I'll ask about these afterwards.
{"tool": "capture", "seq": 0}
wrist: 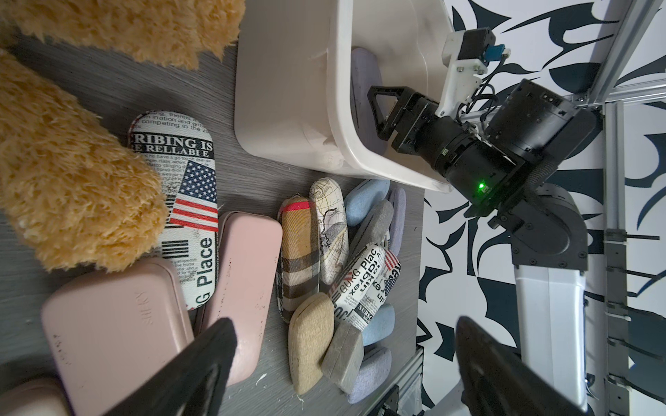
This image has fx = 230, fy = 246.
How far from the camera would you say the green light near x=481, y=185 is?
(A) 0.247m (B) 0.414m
A
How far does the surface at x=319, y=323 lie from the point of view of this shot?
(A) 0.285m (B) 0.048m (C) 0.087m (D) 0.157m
A
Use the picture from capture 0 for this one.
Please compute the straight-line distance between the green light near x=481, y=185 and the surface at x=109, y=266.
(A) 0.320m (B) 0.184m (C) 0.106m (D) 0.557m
A
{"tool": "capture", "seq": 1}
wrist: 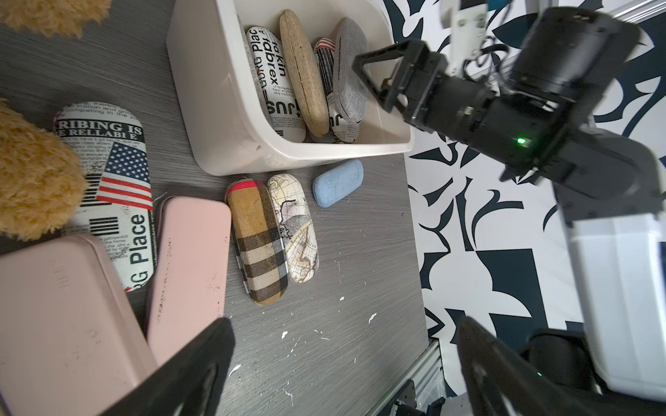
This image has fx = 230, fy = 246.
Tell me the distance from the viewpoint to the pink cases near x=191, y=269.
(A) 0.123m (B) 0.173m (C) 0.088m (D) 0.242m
D
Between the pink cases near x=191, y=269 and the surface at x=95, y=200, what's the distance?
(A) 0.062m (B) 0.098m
B
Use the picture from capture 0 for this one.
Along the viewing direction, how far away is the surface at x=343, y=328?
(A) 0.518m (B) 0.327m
B
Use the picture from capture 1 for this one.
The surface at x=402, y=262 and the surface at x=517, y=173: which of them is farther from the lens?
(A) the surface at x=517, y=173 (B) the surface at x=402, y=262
B
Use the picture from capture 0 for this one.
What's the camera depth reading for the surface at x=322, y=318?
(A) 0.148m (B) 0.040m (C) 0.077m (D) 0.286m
D
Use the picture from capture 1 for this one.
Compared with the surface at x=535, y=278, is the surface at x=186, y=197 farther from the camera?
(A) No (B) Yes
A
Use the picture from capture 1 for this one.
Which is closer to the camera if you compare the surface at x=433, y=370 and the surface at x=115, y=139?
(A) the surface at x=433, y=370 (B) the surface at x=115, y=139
B
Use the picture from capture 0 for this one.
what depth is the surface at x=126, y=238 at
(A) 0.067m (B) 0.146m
B
